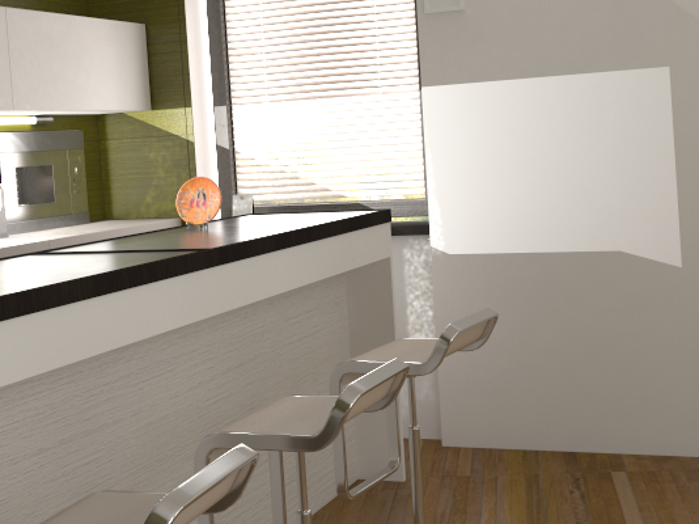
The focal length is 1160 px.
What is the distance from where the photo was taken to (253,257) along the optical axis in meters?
3.66

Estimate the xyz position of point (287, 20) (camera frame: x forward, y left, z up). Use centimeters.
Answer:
(573, 31, 120)

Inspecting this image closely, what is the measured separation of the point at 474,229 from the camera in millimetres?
5171

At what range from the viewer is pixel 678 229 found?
4824 millimetres

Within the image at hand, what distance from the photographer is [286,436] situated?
2.78 meters

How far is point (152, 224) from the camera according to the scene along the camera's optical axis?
5.61m

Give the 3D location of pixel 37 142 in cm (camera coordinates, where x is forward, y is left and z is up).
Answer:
(552, 147, 57)

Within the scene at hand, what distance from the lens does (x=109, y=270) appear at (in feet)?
9.91

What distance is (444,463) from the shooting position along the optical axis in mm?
5089

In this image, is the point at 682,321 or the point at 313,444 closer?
the point at 313,444

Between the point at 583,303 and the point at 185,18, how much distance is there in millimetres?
2396

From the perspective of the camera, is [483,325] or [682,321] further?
[682,321]

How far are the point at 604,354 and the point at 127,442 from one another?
239cm

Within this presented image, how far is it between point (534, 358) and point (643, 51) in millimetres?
1411

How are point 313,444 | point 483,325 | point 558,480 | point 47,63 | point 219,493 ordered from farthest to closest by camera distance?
point 47,63, point 558,480, point 483,325, point 313,444, point 219,493

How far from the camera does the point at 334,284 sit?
4745 millimetres

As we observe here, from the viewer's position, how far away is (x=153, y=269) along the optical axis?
3121 millimetres

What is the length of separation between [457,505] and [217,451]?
5.84 ft

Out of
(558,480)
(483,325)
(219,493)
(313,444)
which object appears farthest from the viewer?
(558,480)

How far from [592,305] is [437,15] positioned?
145cm

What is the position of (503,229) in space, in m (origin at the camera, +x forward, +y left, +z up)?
(5.12, -0.68, 0.14)

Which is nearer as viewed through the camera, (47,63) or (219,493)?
(219,493)

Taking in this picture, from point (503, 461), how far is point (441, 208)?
1142 mm
